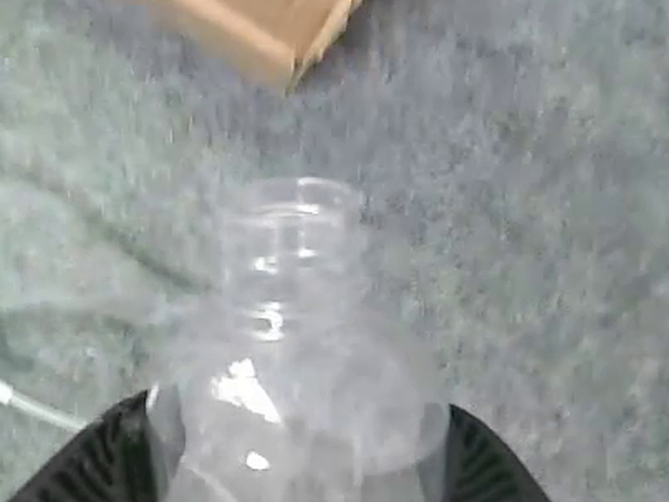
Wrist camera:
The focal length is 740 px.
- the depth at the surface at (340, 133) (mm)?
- Approximately 227 mm.
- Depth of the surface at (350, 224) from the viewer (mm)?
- Depth: 227 mm.
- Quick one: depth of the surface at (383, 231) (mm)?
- Estimated at 229 mm.
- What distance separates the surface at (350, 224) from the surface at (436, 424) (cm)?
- Best guess: 11.2 cm.
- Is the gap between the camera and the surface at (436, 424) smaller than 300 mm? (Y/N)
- Y
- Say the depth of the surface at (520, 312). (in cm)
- Somewhere near 23.3 cm.
